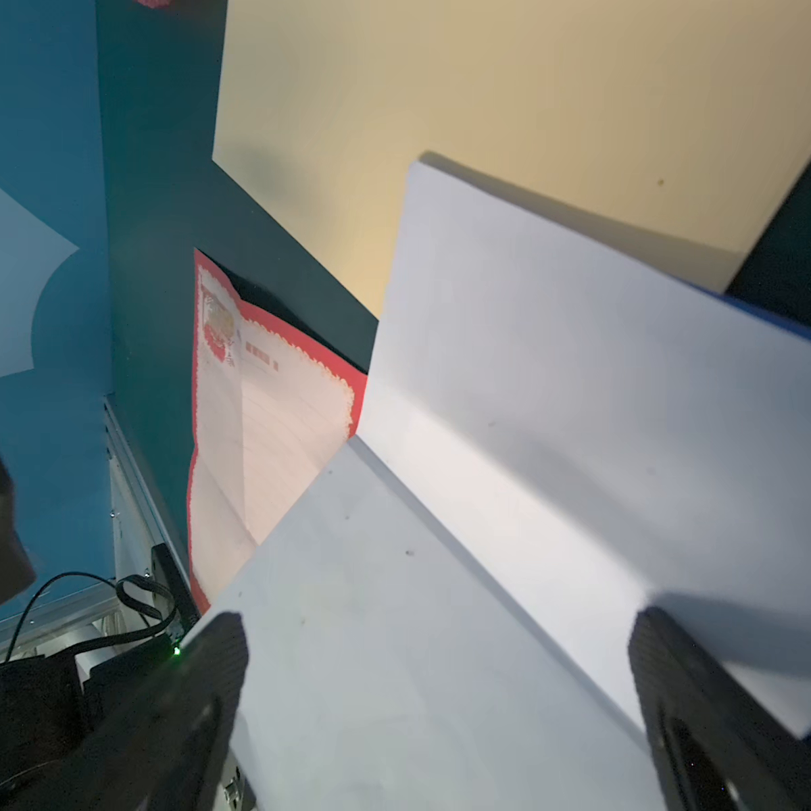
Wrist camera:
> What distance along the pointing axis separates the jaws from the paper near column 643, row 449?
Roughly 1.4 centimeters.
> Which way should the end effector shift to line up with the paper near column 643, row 449, left or right?
Right.
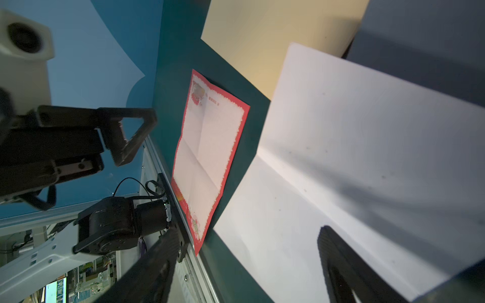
> What distance along the pointing axis separates the jaws from the paper near column 216, row 112?
Roughly 16.9 centimeters.
> Which way should the end effector shift to line up with the paper near column 216, row 112, left or right?
Left.
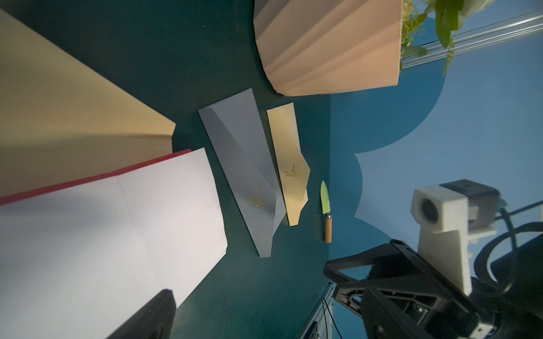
> What distance along the pointing axis separates the jaws from the grey envelope near column 230, row 119?
Roughly 18.4 centimeters.
> Which way should the end effector shift to line up with the grey envelope near column 230, row 119, left or right?
Left.
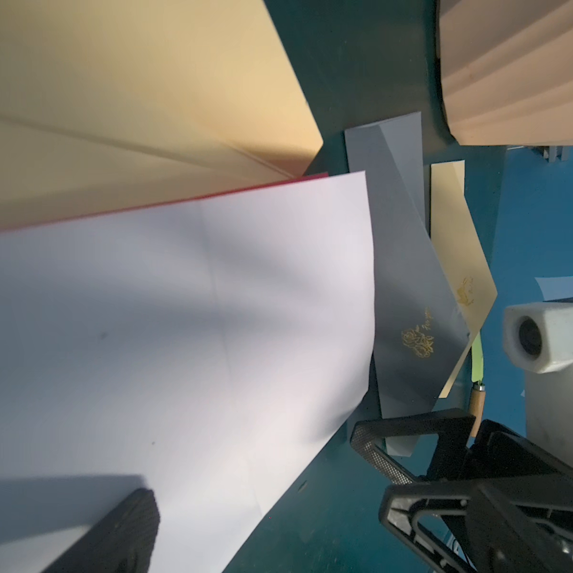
> What distance along the pointing axis separates the jaws from the grey envelope?
Roughly 10.3 centimeters.
> Which way should the end effector shift to line up with the grey envelope, left or right?
Right.
